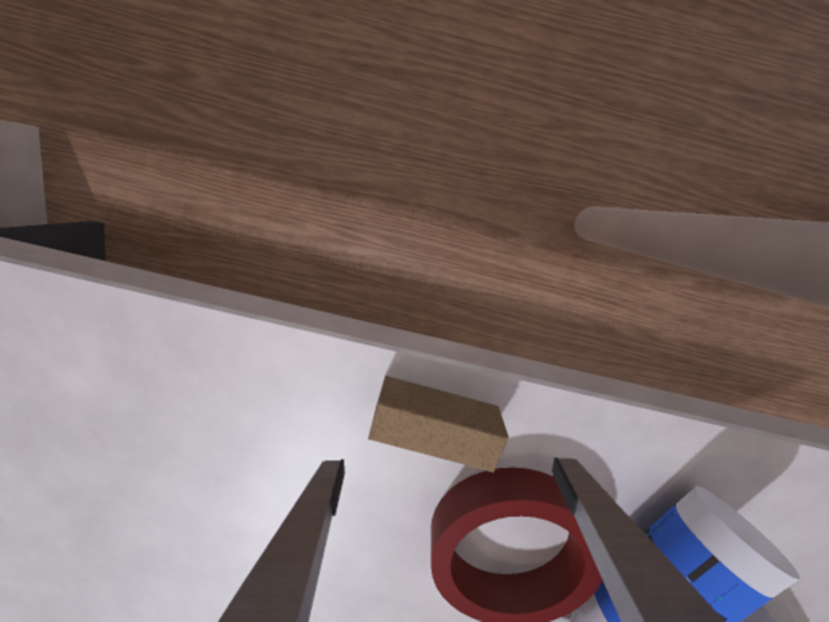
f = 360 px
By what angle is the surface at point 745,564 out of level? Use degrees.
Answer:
33°.
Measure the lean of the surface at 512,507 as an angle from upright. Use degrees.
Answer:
88°.
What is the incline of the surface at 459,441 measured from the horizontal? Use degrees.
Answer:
0°.
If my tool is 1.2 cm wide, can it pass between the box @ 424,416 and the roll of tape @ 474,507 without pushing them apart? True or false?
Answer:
True.
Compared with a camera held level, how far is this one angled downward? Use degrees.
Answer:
72°.
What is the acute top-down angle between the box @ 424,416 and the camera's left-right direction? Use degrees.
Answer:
16°.
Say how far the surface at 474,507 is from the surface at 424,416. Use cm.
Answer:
6.7 cm.
